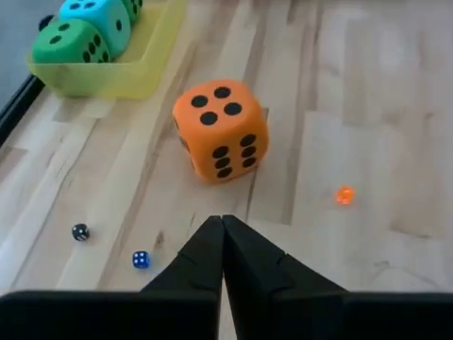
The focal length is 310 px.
**Taking x to grow rightward, would the offset dx = x_centre - x_object for the teal die at (104,15) be positive or negative?
[A] negative
[B] positive**
[B] positive

**Split the photo with one vertical cut so the orange die at (217,111) and the teal die at (104,15) land in different parts: is the orange die at (217,111) in the left or right part?
[A] left
[B] right**
[B] right

**Is the x-value of the orange die at (217,111) larger than that of the green die at (64,45) in the image?
[A] yes
[B] no**
[A] yes

